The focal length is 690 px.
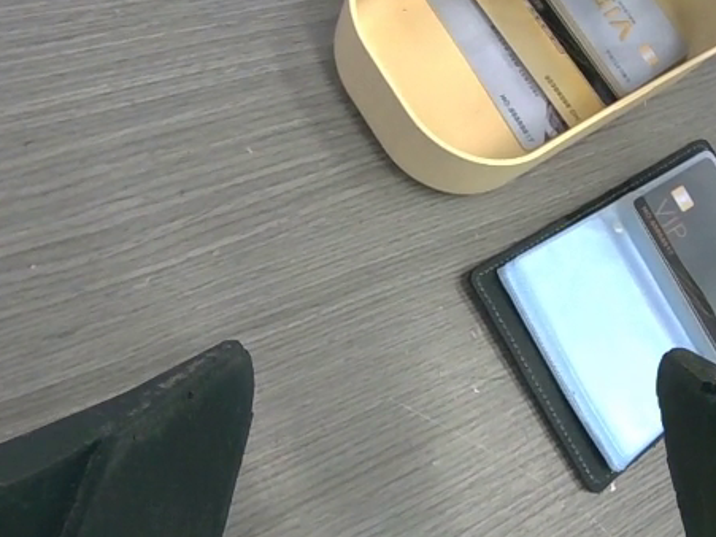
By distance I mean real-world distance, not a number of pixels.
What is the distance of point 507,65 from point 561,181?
0.057m

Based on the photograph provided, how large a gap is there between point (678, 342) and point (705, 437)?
0.625 ft

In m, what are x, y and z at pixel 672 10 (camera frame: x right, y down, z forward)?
(0.158, -0.131, 0.327)

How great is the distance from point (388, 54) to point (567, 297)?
0.127 meters

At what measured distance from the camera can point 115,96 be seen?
26.7 cm

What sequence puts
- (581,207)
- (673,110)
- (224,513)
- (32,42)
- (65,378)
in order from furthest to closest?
1. (673,110)
2. (581,207)
3. (32,42)
4. (65,378)
5. (224,513)

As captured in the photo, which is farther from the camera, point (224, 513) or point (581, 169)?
point (581, 169)

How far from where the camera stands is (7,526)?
75mm

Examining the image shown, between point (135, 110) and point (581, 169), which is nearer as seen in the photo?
point (135, 110)

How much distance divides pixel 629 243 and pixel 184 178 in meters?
0.184

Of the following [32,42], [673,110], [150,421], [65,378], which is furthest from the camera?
[673,110]

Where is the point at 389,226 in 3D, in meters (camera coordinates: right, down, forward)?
(0.014, -0.017, 0.278)

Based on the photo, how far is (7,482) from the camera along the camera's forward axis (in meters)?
0.081

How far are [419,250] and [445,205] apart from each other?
0.076 feet

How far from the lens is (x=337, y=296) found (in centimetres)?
26.6

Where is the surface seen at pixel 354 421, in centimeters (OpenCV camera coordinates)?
(0.0, 5.6, 25.5)

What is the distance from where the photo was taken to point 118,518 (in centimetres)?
9.7

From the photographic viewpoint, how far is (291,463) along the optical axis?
0.247 m

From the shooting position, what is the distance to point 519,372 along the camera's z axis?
27.4 cm

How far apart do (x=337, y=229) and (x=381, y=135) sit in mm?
41

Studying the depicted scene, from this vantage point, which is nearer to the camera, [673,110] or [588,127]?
[588,127]

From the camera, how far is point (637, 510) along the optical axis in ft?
0.886

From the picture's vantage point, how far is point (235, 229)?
10.39 inches
